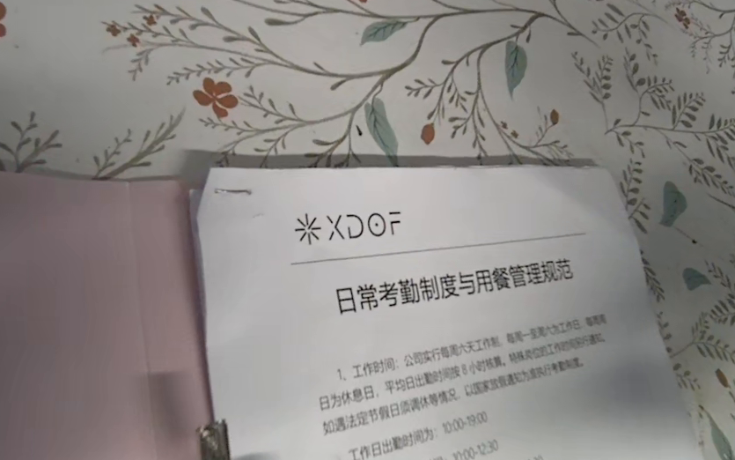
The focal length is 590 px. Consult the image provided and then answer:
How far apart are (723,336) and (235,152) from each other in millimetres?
272

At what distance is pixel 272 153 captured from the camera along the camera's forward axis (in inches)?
8.30

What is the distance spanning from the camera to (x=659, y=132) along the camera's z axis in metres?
0.35

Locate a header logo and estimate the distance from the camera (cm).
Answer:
[349, 227], 21.1 cm

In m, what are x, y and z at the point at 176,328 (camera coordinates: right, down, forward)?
(-0.057, 0.027, 0.174)

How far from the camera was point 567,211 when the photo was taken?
27.8 centimetres

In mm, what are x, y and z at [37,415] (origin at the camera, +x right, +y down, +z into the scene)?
(-87, 45, 151)

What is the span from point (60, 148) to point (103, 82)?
0.03 m

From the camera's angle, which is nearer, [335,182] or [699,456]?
[335,182]

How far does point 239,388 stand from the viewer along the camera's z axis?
0.17m

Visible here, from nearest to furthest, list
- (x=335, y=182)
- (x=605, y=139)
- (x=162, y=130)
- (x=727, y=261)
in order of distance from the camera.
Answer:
1. (x=162, y=130)
2. (x=335, y=182)
3. (x=605, y=139)
4. (x=727, y=261)

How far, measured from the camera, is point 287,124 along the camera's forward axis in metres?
0.22

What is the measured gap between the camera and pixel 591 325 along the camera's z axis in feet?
0.88

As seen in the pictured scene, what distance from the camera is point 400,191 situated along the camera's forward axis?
0.758 feet

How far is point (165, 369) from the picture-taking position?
0.556 feet

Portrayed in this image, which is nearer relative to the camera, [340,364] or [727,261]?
[340,364]

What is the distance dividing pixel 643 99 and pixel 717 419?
0.17 metres

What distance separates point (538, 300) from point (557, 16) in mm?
160
